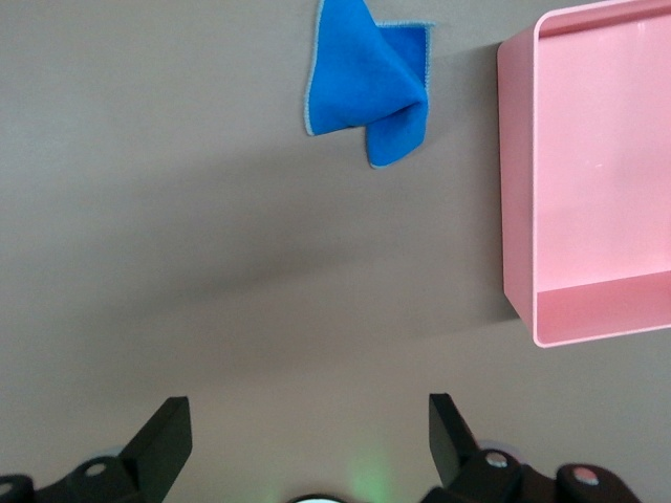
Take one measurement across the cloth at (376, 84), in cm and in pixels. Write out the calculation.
True size ≈ 12.7 cm
Edge pixels: (309, 75), (427, 92)
Apparent size = √((427 − 309)² + (92 − 75)²) = 119 px
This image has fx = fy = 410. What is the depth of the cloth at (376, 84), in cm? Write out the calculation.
Depth = focal length × true size / apparent size = 410 × 12.7 / 119 = 43.8 cm
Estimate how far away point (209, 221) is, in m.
0.481
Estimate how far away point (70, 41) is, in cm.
41.1
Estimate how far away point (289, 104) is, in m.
0.439
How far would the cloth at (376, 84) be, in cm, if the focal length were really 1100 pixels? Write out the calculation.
Depth = focal length × true size / apparent size = 1100 × 12.7 / 119 = 117.4 cm
